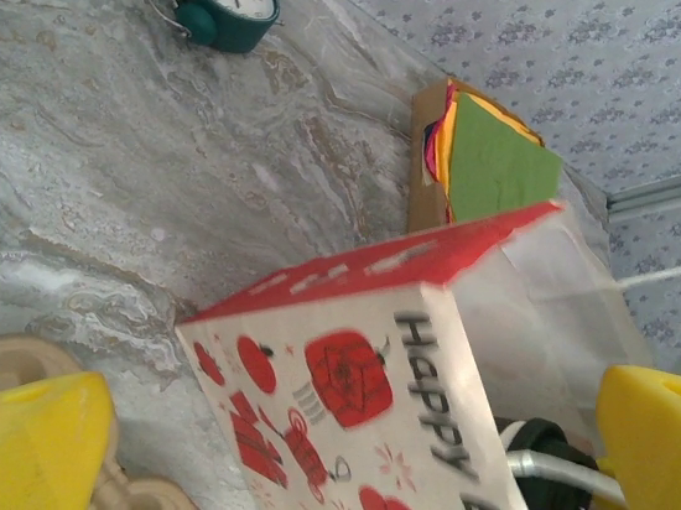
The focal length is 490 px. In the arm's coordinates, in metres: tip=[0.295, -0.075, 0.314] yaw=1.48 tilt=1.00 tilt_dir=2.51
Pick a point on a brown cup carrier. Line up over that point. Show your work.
Brown cup carrier: pixel (6, 362)
Going straight down, the gripper lands at: (66, 393)
Offset right in the image ≈ -0.040 m
Offset up in the image ≈ 0.015 m
Image right, in the arm's axes = (cos(yaw), sin(yaw)) = (cos(1.48), sin(1.48)) = (0.091, 0.996)
Image up, in the arm's axes = (-sin(yaw), cos(yaw)) = (-0.996, 0.091)
Move = offset right × image right + offset up × image up = -0.040 × (0.091, 0.996) + 0.015 × (-0.996, 0.091) = (-0.019, -0.038) m
Target = tip + move = (0.295, -0.075) + (-0.019, -0.038) = (0.276, -0.113) m
Length of the move = √((-0.019)² + (-0.038)²) = 0.042 m
Lined up before moving (within 0.02 m)? 0.042 ≥ 0.02, so no
